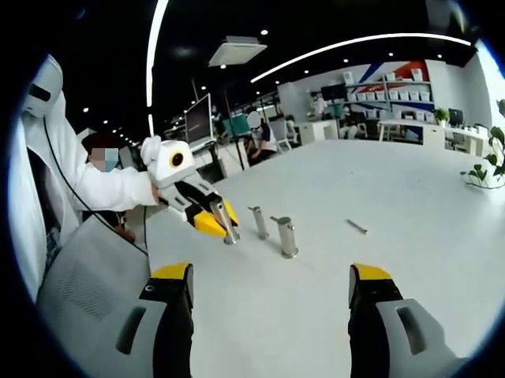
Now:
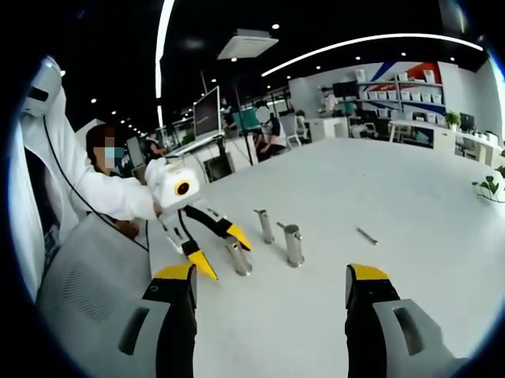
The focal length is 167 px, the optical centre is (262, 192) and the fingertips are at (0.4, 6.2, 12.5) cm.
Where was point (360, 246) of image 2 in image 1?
[350, 235]
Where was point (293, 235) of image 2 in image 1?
[285, 226]
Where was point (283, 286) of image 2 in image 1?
[279, 276]
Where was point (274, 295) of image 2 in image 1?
[271, 286]
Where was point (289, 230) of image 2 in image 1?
[282, 221]
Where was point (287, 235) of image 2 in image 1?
[280, 226]
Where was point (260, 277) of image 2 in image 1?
[256, 270]
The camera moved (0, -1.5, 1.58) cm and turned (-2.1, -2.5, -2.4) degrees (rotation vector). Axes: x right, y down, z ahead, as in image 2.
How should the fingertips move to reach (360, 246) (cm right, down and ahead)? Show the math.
In image 1: (350, 235)
Lens distortion: too large to triangulate
Depth by eye ≈ 21.9 cm
Right of the camera ≈ 15.3 cm
Down from the camera ≈ 8.4 cm
From the fingertips = (right, down, depth) − fingertips = (15.3, 8.4, 21.9) − (0.4, 6.2, 12.5) = (14.9, 2.2, 9.4) cm
If I closed now, would that point be between the fingertips? no
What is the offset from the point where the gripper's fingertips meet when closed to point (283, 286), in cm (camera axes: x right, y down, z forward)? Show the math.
In image 1: (279, 276)
Lens distortion: too large to triangulate
Depth by eye ≈ 19.5 cm
Right of the camera ≈ 2.7 cm
Down from the camera ≈ 12.5 cm
From the fingertips = (right, down, depth) − fingertips = (2.7, 12.5, 19.5) − (0.4, 6.2, 12.5) = (2.3, 6.3, 7.0) cm
If I closed now, would that point be between the fingertips? no
